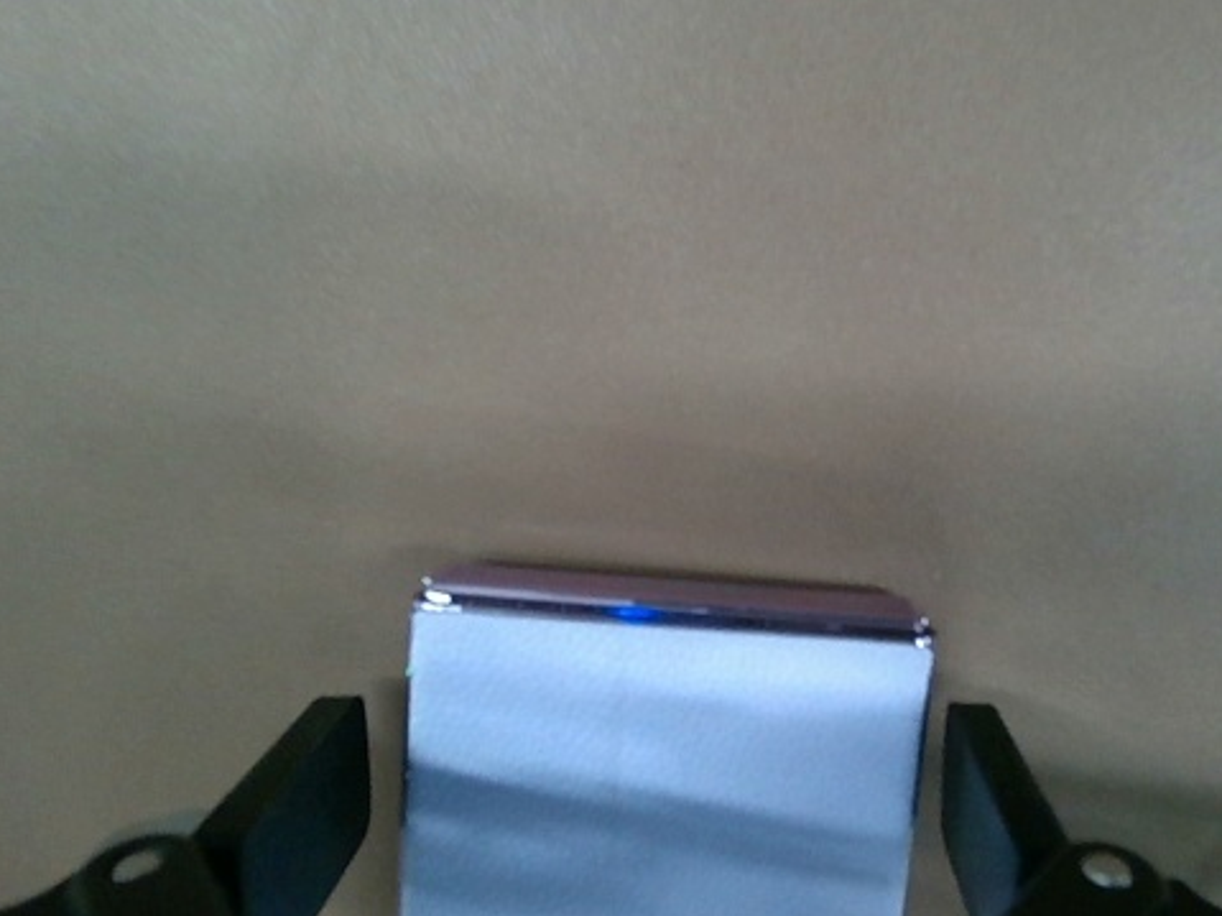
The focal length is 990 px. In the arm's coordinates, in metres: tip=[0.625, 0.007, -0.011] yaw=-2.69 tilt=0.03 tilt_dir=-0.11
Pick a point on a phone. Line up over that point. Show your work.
Phone: pixel (659, 774)
Spot straight below the gripper: (666, 728)
Error right in the image ≈ 0.001 m
Error up in the image ≈ 0.004 m
Image right, in the arm's axes = (cos(yaw), sin(yaw)) = (cos(-2.69), sin(-2.69)) = (-0.900, -0.436)
Image up, in the arm's axes = (-sin(yaw), cos(yaw)) = (0.436, -0.900)
Move = error right · image right + error up · image up = 0.001 · (-0.900, -0.436) + 0.004 · (0.436, -0.900) = (0.001, -0.004) m
Target = tip + move = (0.625, 0.007) + (0.001, -0.004) = (0.626, 0.003) m
Distance to move = √(0.001² + (-0.004)²) = 0.004 m
Lined up already (within 0.02 m)? 0.004 < 0.02, so yes
